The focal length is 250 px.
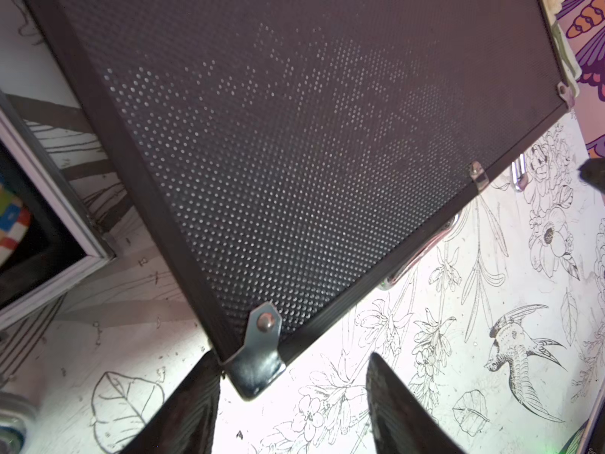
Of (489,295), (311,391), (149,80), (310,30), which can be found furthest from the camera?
(489,295)

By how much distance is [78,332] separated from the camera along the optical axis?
0.108m

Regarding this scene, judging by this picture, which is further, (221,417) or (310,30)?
(221,417)

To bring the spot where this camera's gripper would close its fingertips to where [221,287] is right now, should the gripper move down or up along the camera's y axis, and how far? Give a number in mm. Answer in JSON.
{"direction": "up", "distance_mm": 32}

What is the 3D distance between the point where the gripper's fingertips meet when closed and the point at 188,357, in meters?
0.063

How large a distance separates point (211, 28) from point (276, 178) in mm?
48

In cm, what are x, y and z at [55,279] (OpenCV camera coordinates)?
(-8.1, 1.6, 8.1)

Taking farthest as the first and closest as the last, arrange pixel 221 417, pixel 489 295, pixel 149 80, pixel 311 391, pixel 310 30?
pixel 489 295 > pixel 311 391 > pixel 221 417 > pixel 310 30 > pixel 149 80

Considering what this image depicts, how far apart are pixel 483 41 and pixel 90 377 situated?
0.260 meters

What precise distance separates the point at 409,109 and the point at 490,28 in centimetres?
9.9

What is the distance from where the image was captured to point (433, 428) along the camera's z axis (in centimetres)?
6.3

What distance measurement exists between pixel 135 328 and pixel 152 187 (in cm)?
8.2

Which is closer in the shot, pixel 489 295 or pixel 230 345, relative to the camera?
pixel 230 345

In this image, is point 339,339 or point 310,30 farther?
point 339,339

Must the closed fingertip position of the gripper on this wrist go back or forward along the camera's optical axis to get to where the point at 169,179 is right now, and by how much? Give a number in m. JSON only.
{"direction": "back", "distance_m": 0.026}

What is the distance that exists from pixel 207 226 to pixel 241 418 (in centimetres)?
11.3

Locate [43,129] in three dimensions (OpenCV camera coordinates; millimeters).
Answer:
(-112, -39, 106)

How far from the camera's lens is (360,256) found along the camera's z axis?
0.326 ft

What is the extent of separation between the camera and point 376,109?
0.356ft

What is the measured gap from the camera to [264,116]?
8.5 centimetres

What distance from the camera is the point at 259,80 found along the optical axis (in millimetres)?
85

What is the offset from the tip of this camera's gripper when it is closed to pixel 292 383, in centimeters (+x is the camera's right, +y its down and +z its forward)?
(-0.4, 3.6, 5.4)

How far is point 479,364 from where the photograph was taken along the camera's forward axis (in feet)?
0.748

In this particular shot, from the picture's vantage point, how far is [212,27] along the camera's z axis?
7.9 cm

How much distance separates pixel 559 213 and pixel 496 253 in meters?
0.144

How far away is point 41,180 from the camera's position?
81mm

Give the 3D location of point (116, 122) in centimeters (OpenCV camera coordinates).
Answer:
(-4.9, -2.6, 6.6)
